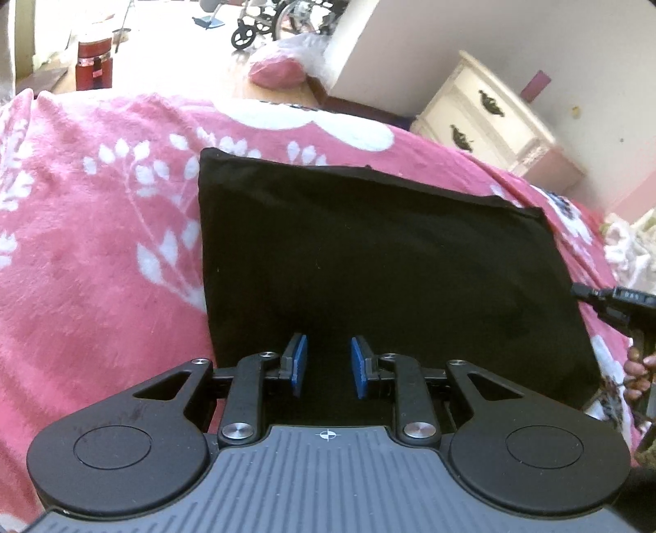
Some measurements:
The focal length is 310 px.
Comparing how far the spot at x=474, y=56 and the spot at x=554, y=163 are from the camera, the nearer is the spot at x=554, y=163.
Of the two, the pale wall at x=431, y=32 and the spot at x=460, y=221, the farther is the pale wall at x=431, y=32.
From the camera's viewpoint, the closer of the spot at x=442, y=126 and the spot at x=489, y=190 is the spot at x=489, y=190.
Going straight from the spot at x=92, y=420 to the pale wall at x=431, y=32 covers one hundred forty-two centimetres.
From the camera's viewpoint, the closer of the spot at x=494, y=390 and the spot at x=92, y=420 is the spot at x=92, y=420.
